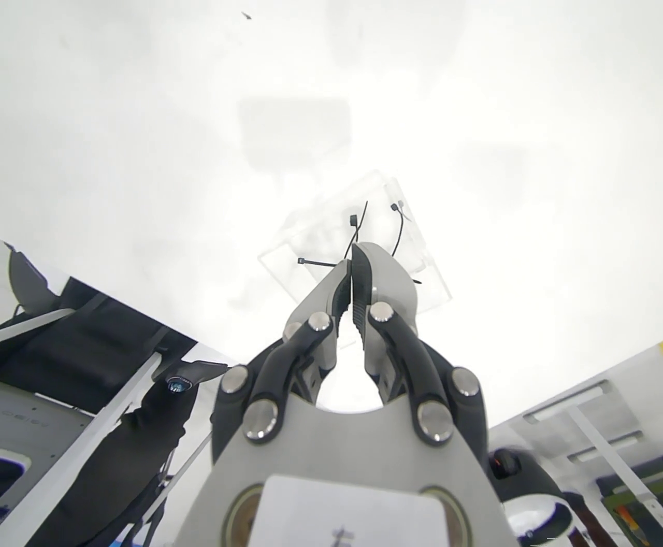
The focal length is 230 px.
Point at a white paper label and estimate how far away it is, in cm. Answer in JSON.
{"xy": [298, 512], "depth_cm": 4.2}
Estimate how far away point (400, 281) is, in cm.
10.2
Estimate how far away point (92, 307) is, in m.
0.494
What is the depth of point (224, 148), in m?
0.151
